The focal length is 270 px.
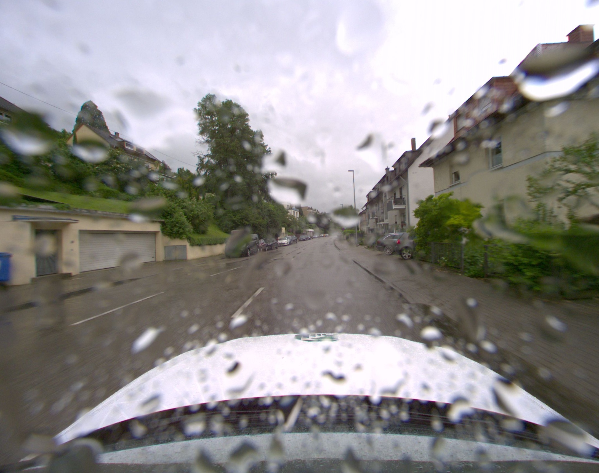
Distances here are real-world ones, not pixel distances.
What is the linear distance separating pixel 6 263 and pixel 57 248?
8.36 feet

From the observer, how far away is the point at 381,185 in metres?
40.3

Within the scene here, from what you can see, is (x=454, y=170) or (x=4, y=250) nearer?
(x=4, y=250)

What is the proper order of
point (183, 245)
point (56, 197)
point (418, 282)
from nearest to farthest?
point (418, 282), point (183, 245), point (56, 197)

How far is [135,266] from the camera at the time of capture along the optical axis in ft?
59.7

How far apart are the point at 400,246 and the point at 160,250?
1684 centimetres

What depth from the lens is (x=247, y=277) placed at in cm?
1070

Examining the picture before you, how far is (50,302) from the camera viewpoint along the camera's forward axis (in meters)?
8.60

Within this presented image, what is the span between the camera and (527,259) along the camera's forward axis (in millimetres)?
5571

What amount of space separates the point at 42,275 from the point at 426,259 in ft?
55.3

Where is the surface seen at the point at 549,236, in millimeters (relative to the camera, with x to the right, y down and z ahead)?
(5158, 1, 5267)

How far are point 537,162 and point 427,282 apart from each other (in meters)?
6.65

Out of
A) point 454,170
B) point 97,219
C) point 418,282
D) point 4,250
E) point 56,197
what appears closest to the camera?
point 418,282

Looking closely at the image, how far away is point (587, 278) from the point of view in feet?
17.2

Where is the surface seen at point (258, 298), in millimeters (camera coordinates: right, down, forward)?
(-1052, 1566, 6981)

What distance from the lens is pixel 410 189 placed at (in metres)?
25.1

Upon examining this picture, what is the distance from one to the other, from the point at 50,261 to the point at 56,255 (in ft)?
1.26

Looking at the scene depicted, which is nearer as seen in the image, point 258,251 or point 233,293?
point 233,293

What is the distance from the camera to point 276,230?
55245 millimetres

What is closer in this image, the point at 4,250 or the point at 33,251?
the point at 4,250

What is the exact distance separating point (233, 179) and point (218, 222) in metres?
10.6

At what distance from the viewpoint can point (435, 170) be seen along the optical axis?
61.1ft

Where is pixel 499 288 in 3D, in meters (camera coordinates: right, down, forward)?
(4.97, 1.28, 6.40)
